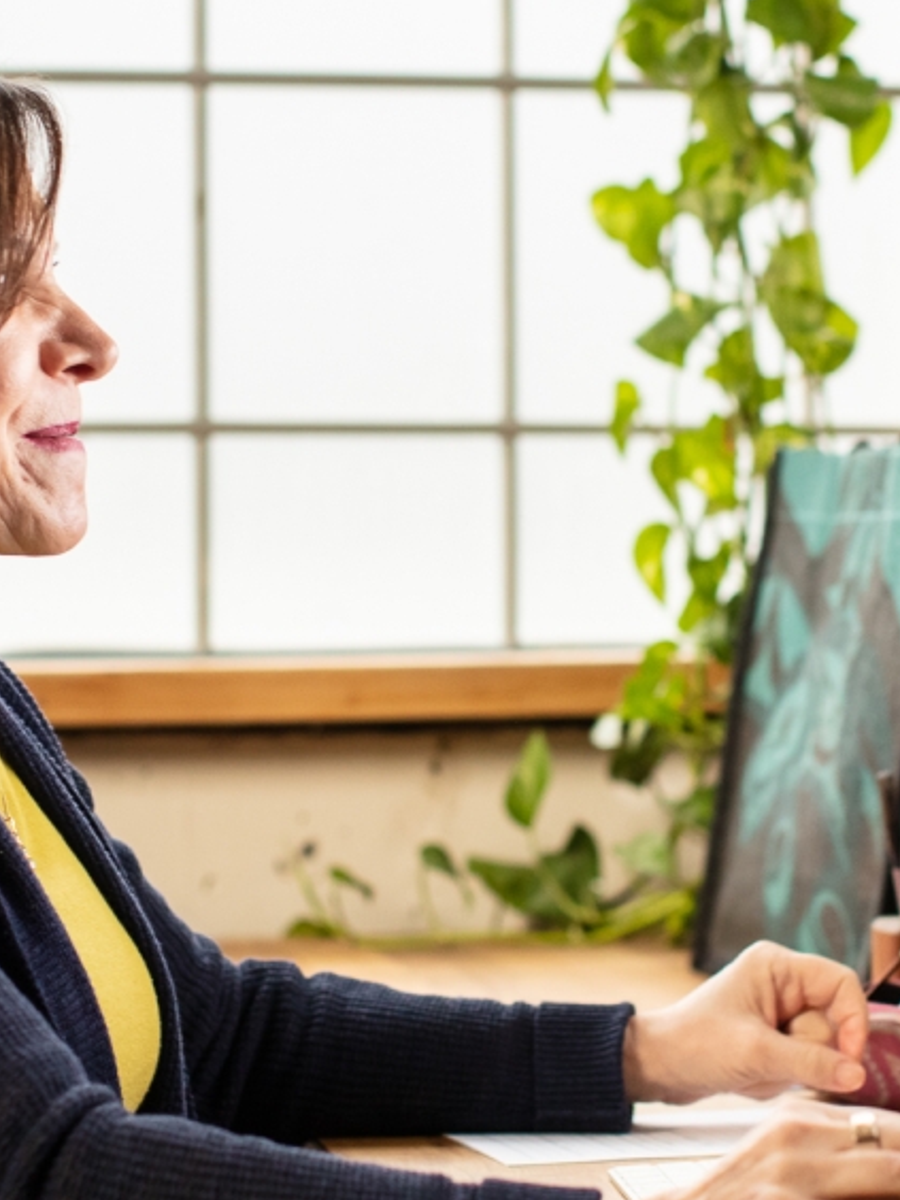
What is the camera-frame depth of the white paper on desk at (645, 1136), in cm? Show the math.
Opposite edges: (452, 1138), (763, 1122)
Physical span across the view ~ 18.1 cm
Span in pixels = sqrt((763 - 452)**2 + (1138 - 1122)**2) = 311 px
Focal length ~ 2260 px
Distance from the camera = focal length * physical span / span in pixels = 2260 * 18.1 / 311 = 131.5 cm
